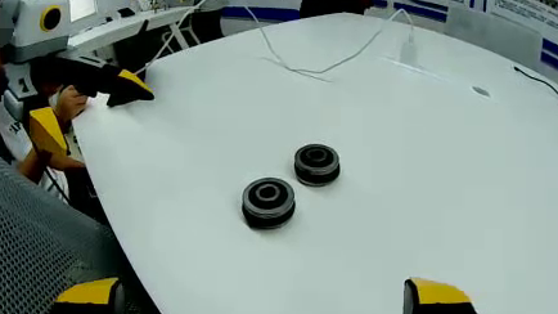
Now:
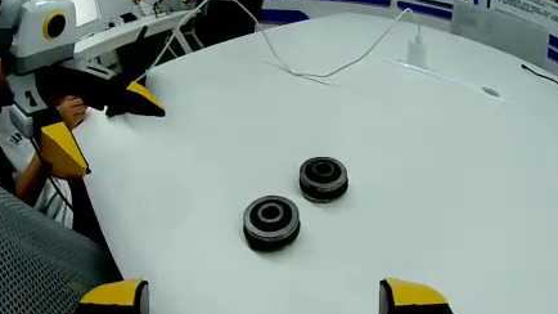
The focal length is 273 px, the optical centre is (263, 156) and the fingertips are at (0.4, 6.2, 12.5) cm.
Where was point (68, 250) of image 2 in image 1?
[73, 228]
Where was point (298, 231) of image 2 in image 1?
[293, 210]
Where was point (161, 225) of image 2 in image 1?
[160, 206]
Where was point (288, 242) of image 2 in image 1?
[284, 220]
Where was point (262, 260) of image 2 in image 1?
[259, 237]
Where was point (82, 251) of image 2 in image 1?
[87, 230]
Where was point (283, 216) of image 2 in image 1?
[279, 196]
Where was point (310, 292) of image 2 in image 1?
[305, 268]
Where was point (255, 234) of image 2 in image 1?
[252, 211]
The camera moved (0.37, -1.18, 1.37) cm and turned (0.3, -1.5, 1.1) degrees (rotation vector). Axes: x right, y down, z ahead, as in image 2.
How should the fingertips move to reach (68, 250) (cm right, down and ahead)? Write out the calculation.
In image 1: (73, 228)
Lens distortion: too large to triangulate
Estimated depth ≈ 16.8 cm
Right of the camera ≈ -15.6 cm
Down from the camera ≈ 7.5 cm
From the fingertips = (right, down, depth) − fingertips = (-15.6, 7.5, 16.8) − (0.4, 6.2, 12.5) = (-16.0, 1.3, 4.3) cm
Between the fingers? no
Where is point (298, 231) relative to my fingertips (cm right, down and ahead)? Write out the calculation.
In image 1: (293, 210)
Lens distortion: small
Without the rotation = (293, 210) rotated by (-0.3, 1.5, -1.1) degrees = (301, 211)
Parallax in y = 211 − 231 = -20 px
Pixels from centre = 211 − 156 = 55 px
Depth = (focal length × move down − pixels from centre × move ahead) / parallax = (273 × (-1.18) − 55 × 1.37) / (-20) = (-322.14 − 75.35) / (-20) = -397.49 / (-20) = 19.9 cm
Right of the camera ≈ 2.7 cm
Down from the camera ≈ 5.7 cm
From the fingertips = (right, down, depth) − fingertips = (2.7, 5.7, 19.9) − (0.4, 6.2, 12.5) = (2.3, -0.5, 7.4) cm
Between the fingers? no
